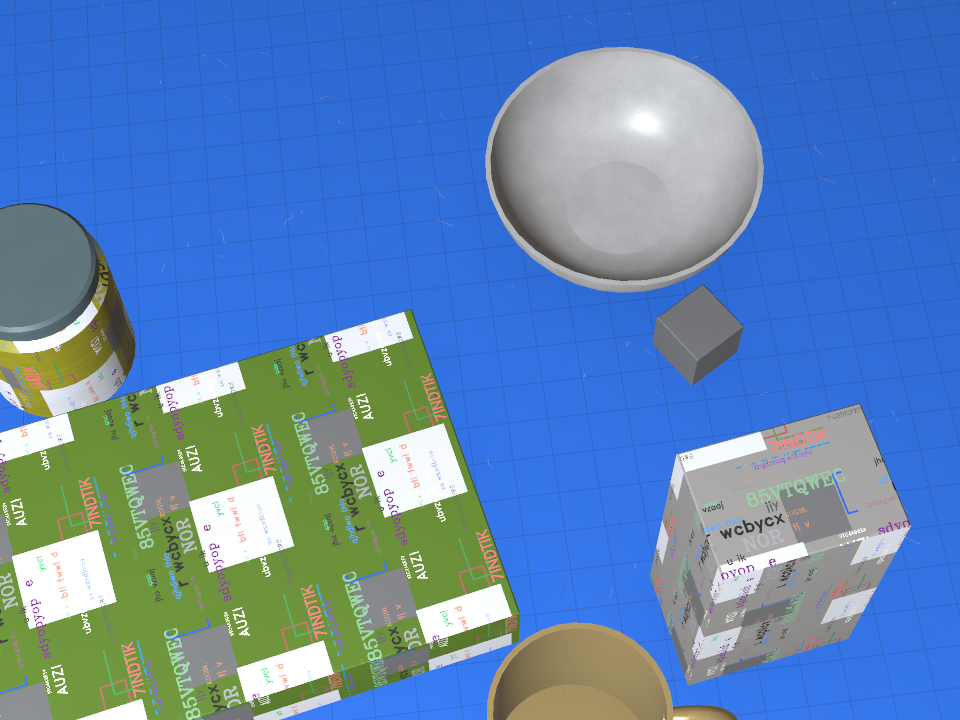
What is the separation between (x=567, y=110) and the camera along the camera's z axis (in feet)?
3.74

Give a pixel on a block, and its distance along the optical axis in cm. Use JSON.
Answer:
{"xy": [697, 334], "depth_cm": 106.3}

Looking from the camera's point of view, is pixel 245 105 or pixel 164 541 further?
pixel 245 105

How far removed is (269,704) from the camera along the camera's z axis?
0.98 m

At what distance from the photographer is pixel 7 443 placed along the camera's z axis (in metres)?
1.02

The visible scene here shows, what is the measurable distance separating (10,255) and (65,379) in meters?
0.08

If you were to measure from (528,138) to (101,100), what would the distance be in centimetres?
26.9

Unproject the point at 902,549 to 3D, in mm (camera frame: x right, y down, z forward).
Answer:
(233, 104, 1044)

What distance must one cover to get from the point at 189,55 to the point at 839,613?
534 mm

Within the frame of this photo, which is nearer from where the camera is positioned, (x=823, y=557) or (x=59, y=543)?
(x=823, y=557)

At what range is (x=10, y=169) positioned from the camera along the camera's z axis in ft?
3.79

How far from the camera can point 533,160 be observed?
3.721 feet

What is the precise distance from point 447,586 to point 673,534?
0.12 metres

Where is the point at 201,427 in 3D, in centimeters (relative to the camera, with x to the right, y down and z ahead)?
(-15.0, 3.6, 102.4)

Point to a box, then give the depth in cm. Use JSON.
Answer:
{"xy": [774, 542], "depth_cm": 86.2}

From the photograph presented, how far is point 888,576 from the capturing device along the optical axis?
103.8cm

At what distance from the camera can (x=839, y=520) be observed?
2.841ft

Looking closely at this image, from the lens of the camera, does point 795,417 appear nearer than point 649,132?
Yes

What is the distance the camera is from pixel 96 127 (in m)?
1.17
